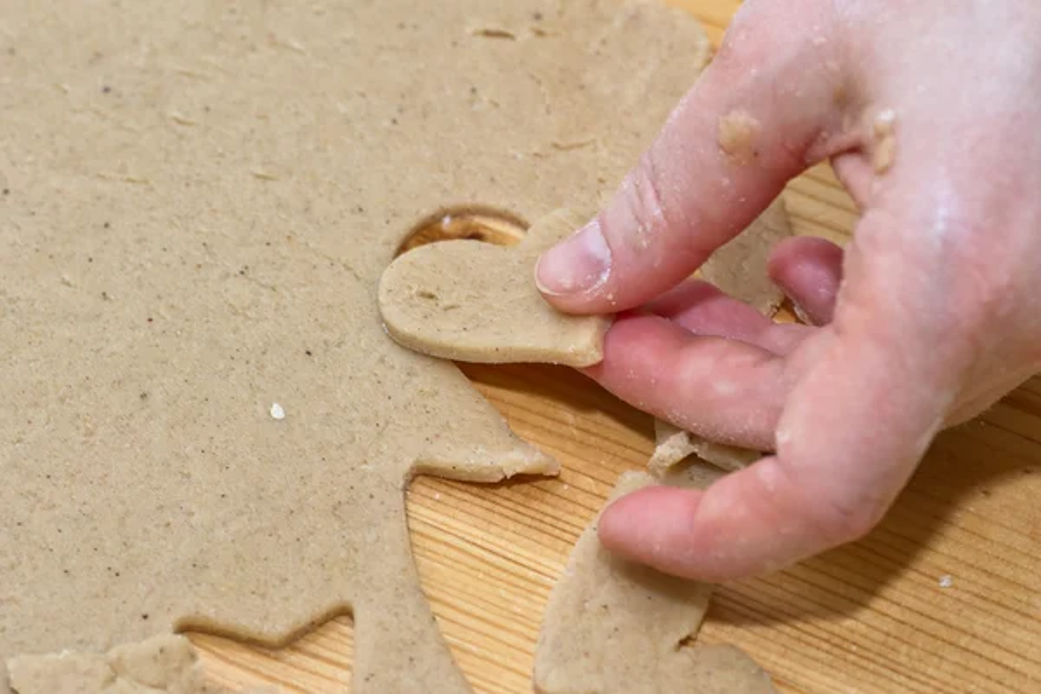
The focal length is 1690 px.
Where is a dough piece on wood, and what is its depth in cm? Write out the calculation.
Pixel: (486, 302)
Opposite edges: (380, 290), (609, 320)
Size in pixels = √((609 − 380)² + (320 − 290)²) = 231 px
True size ≈ 4.5 cm
Distance from the camera = focal length × true size / size in pixels = 1690 × 4.5 / 231 = 32.9 cm
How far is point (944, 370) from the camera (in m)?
0.274
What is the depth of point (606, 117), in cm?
36.7
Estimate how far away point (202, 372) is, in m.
0.325
